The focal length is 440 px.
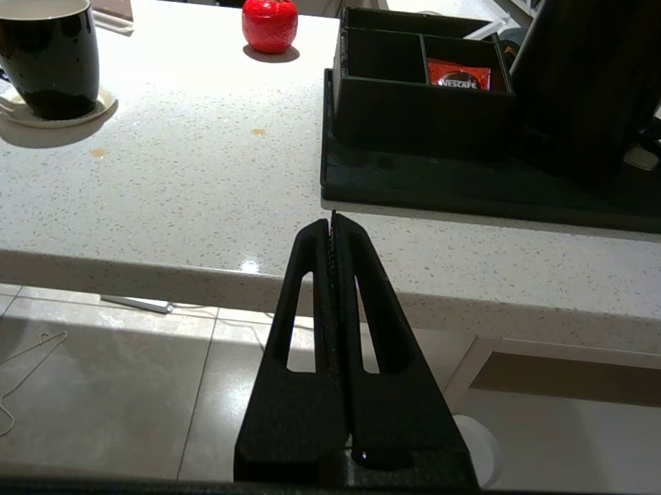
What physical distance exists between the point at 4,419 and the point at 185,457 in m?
0.46

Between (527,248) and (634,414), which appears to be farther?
(634,414)

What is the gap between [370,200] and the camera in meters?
0.37

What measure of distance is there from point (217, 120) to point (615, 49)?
355 mm

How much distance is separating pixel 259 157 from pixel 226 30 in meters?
0.33

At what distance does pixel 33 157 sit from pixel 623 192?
0.53 meters

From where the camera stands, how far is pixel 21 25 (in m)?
0.34

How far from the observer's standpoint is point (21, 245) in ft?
0.96

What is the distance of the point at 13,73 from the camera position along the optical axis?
0.37 metres

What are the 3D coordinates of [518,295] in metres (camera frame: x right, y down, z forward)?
(0.129, 0.034, 0.315)

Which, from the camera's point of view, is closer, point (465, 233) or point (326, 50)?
point (465, 233)

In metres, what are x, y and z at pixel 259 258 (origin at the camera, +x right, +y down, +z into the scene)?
(-0.051, 0.008, 0.312)

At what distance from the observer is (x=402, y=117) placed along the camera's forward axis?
417mm

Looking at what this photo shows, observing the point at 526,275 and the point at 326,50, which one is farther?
the point at 326,50

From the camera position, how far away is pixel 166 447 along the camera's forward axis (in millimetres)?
1027

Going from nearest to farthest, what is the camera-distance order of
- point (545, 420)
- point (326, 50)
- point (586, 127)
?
point (586, 127) < point (326, 50) < point (545, 420)

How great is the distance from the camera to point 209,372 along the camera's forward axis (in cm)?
116.9

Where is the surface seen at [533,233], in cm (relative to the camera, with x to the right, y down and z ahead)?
(16.3, -1.1, 36.9)

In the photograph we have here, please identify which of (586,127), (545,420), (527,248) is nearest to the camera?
(527,248)

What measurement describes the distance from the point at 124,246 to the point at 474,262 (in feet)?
0.84

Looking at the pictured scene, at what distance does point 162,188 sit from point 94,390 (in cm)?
96.7

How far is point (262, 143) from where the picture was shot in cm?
42.4

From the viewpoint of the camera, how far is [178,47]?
567 millimetres
